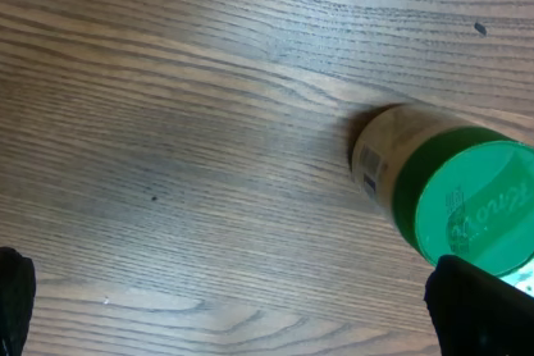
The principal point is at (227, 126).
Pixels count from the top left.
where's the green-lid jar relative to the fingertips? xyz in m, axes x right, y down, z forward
(0.101, -0.009, 0.079)
